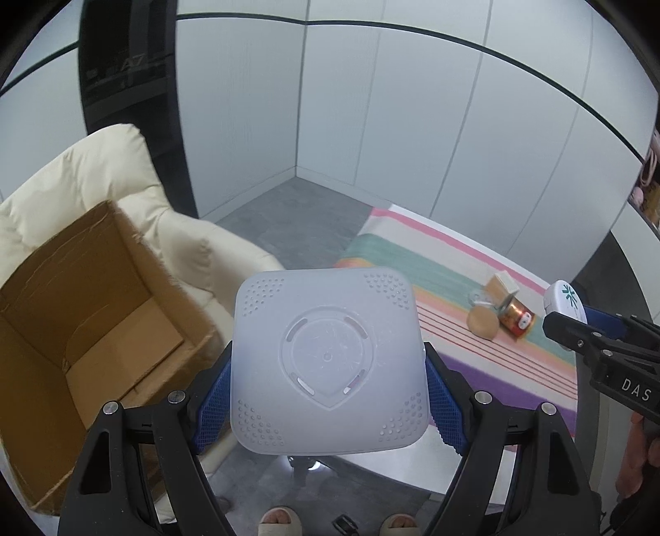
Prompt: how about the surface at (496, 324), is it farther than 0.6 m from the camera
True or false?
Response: false

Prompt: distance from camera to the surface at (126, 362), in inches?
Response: roughly 11.8 in

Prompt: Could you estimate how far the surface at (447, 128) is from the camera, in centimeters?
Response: roughly 89.6 cm

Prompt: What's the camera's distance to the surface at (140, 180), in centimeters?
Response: roughly 37.0 cm

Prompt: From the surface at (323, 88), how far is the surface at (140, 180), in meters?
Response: roughly 1.133 m

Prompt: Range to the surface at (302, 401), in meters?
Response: roughly 0.087 m

